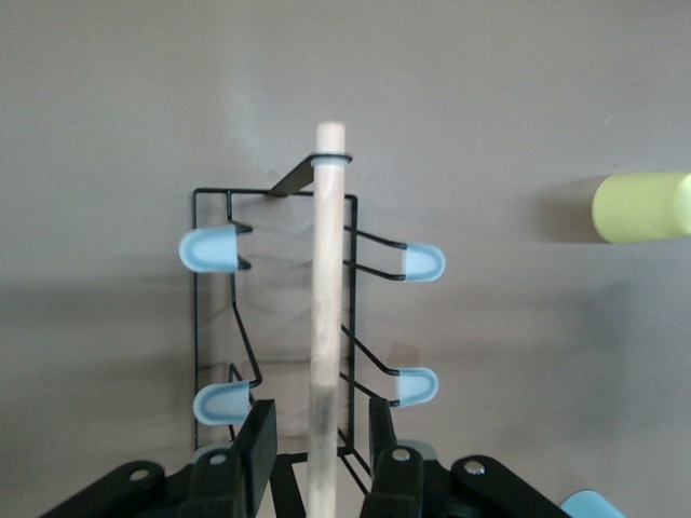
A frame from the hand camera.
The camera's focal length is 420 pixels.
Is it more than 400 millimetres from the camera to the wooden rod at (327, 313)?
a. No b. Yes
a

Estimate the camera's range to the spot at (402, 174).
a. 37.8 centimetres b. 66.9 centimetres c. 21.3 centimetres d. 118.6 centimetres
a

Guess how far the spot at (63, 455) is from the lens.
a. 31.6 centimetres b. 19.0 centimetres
a

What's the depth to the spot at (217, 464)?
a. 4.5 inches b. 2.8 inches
a

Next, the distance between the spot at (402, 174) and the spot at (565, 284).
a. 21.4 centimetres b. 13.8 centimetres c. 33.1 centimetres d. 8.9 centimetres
a

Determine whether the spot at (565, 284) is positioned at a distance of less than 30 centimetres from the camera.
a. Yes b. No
b

